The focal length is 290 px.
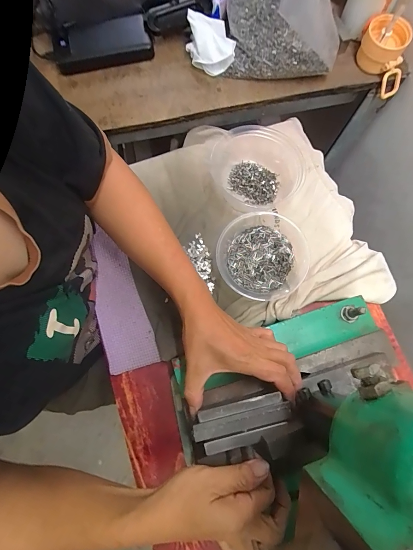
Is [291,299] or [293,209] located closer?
[291,299]

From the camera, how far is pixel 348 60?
49.4cm

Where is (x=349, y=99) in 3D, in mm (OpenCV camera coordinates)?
(257, -315, 524)

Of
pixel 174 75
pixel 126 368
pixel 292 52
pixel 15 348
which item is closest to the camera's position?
pixel 15 348

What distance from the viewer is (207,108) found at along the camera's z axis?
1.545ft

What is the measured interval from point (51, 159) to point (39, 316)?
0.143 m

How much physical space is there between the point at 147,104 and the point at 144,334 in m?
0.365

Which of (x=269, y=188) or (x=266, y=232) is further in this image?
(x=269, y=188)

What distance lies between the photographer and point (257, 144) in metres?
0.483

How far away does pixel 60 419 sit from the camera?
3.418 feet

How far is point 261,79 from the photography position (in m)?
0.479

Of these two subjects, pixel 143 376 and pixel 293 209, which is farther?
pixel 293 209

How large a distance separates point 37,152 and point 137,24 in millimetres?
393

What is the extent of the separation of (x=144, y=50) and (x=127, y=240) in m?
0.365

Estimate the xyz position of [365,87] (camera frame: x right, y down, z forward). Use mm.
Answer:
(270, -318, 494)

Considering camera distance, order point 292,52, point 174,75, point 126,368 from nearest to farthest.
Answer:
point 126,368, point 292,52, point 174,75

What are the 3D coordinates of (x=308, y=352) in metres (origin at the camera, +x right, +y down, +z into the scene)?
(0.124, 0.094, 0.355)

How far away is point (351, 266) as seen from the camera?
41.9 centimetres

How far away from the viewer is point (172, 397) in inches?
15.52

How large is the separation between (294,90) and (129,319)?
45.4cm

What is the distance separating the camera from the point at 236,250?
42.0cm

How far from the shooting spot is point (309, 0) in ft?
1.371

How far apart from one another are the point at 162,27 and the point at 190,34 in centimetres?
4.9
